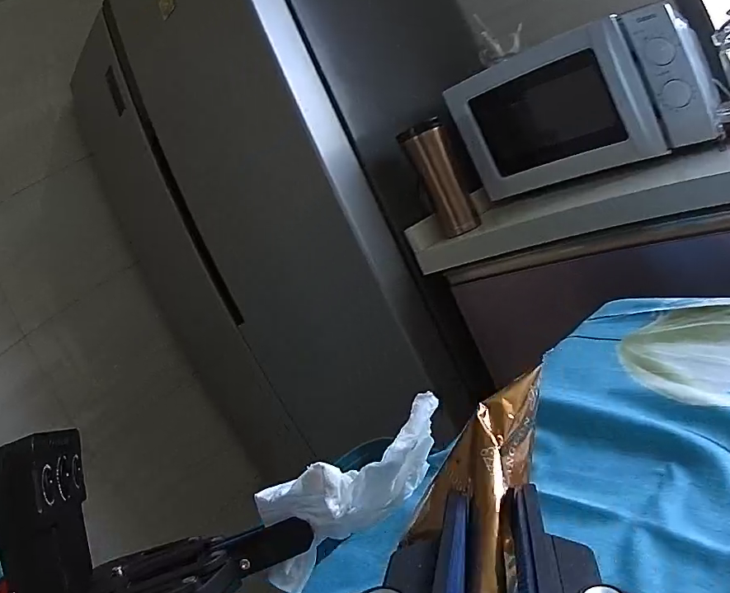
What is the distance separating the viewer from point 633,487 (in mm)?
247

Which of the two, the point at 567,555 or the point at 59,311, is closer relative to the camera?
the point at 567,555

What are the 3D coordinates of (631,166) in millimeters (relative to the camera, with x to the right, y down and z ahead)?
(434, -238, 758)

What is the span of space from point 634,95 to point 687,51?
4.88 inches

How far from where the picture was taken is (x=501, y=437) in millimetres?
114

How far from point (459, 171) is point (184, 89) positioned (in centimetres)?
59.9

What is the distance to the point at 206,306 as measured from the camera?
50.42 inches

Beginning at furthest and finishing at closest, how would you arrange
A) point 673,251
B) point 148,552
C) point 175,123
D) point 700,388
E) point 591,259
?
point 175,123 > point 591,259 > point 673,251 > point 700,388 > point 148,552

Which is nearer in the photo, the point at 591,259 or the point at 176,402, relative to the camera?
the point at 591,259

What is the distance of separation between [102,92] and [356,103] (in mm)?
835

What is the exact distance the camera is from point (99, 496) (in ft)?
4.18

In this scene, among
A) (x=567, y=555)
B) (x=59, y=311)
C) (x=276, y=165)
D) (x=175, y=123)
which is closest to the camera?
(x=567, y=555)

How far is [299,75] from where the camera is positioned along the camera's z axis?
793 mm

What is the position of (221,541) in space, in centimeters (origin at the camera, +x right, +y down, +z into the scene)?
(-7.8, 11.7, 22.6)

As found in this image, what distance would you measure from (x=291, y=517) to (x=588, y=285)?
0.59 meters

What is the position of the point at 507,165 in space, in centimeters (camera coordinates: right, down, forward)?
(25.7, -25.4, 91.1)

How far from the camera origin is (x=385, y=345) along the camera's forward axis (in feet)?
2.93

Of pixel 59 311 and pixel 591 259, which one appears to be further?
pixel 59 311

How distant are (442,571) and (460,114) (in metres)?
0.95

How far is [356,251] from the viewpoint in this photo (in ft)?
2.73

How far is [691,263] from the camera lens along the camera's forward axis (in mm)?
560

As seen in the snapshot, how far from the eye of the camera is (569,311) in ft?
2.37

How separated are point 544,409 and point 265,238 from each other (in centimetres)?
73.7
